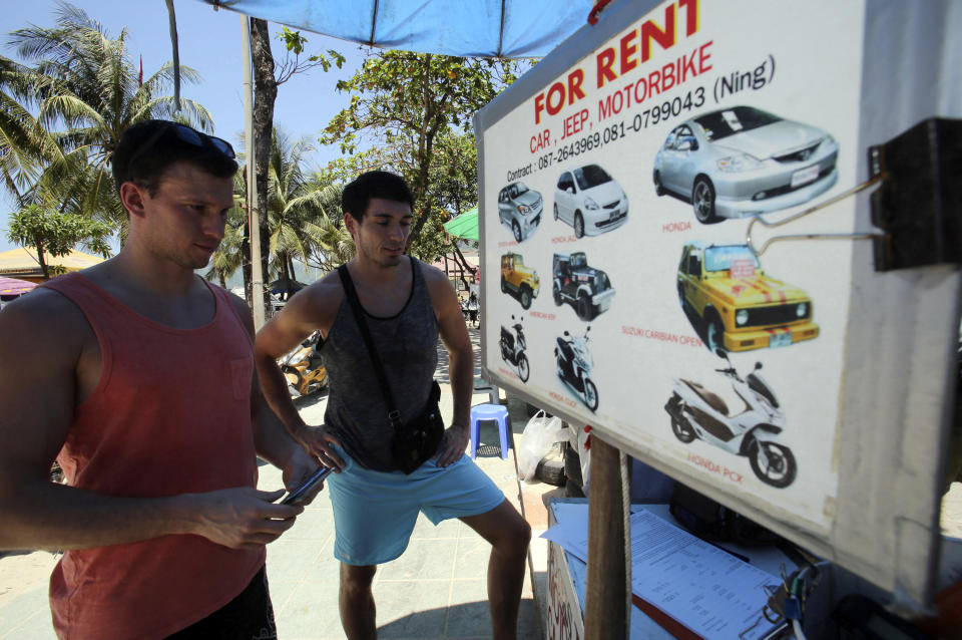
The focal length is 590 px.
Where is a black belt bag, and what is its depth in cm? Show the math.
Pixel: (418, 427)
Edge pixels: (340, 267), (426, 459)
Apparent span = √((426 - 340)² + (459 - 267)²) = 210 px
Physical span ≈ 51.0 cm
Distance = focal length · physical span / apparent span = 590 · 51.0 / 210 = 143.3 cm
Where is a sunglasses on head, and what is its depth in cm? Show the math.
Pixel: (188, 138)
Edge pixels: (141, 144), (229, 142)
Apparent span = √((229 - 141)² + (144 - 142)²) = 88 px
Physical span ≈ 14.6 cm
Distance = focal length · physical span / apparent span = 590 · 14.6 / 88 = 97.9 cm
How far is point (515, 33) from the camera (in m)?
1.493
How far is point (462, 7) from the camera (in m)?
1.403
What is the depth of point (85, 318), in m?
0.831
